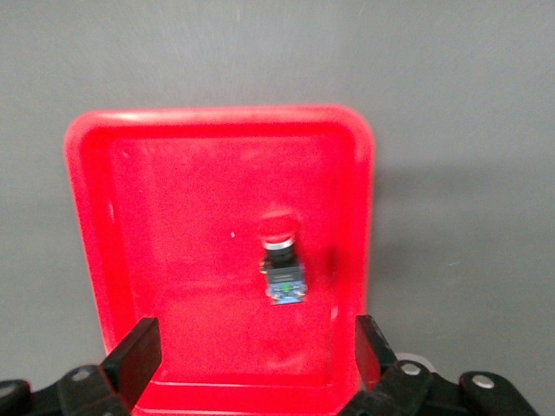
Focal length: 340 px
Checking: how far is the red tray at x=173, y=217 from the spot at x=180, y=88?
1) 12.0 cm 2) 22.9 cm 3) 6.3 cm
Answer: 1) 12.0 cm
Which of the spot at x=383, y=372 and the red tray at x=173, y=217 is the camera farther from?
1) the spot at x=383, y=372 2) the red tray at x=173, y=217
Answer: 2) the red tray at x=173, y=217
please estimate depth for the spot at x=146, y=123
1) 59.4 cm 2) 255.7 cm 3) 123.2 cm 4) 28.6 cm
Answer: 4) 28.6 cm
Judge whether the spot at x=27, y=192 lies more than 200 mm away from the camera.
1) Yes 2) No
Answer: 1) Yes
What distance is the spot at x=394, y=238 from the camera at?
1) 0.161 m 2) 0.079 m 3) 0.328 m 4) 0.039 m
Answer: 3) 0.328 m
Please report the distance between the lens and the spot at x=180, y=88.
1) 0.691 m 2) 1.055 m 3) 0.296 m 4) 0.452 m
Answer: 3) 0.296 m
